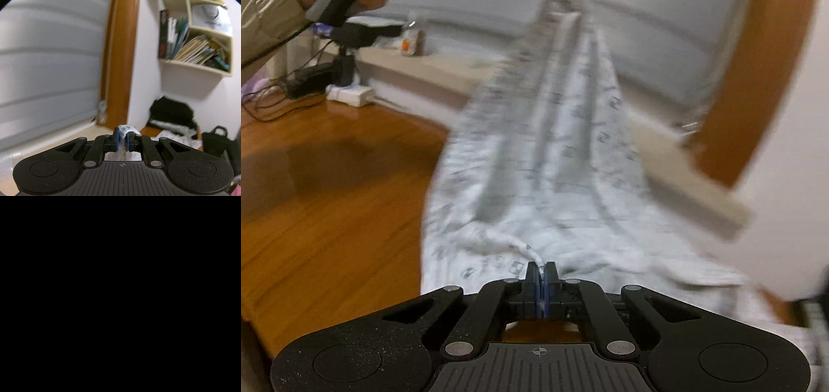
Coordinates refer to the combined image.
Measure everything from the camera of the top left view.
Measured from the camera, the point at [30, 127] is 23 cm away.
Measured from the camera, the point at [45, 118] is 27 cm away.
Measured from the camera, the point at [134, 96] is 56 cm away.
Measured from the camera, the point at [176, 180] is 4 cm away.
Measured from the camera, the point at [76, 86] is 35 cm away.
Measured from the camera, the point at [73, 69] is 32 cm away.
